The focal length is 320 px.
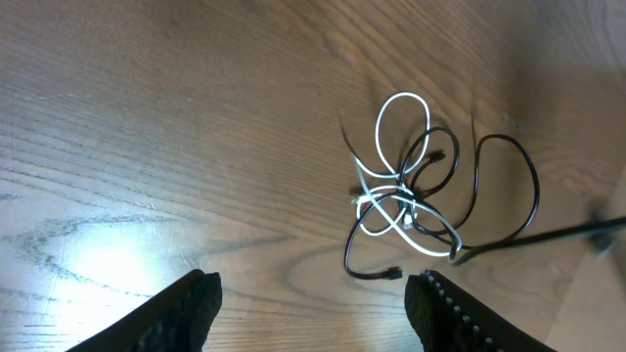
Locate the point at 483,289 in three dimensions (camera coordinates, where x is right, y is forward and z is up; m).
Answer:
(0.299, 0.560, -0.202)

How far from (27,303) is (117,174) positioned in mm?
113

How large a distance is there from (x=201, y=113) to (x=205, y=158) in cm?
3.7

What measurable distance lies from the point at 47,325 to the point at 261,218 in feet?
0.59

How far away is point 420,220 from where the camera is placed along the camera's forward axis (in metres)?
0.42

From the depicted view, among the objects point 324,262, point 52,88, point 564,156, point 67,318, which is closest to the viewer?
point 52,88

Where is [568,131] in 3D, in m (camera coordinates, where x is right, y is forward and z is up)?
(0.451, 0.560, 0.080)

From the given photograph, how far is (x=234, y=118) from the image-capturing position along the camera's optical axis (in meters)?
0.27

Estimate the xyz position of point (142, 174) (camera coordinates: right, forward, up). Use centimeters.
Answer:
(-13.3, 24.4, 0.1)

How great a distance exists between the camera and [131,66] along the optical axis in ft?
0.73

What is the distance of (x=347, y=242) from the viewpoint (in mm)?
368

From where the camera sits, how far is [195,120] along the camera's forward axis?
25.2 cm

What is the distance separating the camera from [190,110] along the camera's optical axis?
9.78 inches

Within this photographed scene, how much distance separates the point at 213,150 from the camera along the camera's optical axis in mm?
265

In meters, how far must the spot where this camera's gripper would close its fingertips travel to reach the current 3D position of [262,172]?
0.21

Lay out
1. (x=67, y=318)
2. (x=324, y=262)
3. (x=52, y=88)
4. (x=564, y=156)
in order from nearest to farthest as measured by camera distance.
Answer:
(x=52, y=88) < (x=67, y=318) < (x=324, y=262) < (x=564, y=156)

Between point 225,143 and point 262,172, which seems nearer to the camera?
point 225,143

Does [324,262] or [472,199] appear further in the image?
[472,199]

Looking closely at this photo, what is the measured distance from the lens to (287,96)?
0.28 meters

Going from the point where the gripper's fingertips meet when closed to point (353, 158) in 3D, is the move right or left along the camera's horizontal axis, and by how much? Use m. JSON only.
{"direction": "right", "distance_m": 0.042}

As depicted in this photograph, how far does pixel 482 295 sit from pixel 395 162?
1.195ft

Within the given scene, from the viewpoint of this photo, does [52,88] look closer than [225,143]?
Yes

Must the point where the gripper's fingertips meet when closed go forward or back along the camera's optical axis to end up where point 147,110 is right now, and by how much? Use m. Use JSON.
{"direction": "forward", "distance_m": 0.139}

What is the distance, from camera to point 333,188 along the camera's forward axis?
0.34 m

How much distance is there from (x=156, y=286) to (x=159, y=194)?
8.5cm

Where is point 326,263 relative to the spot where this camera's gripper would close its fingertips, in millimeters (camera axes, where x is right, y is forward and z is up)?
(13, 265, -65)

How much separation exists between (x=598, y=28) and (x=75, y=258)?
0.76 metres
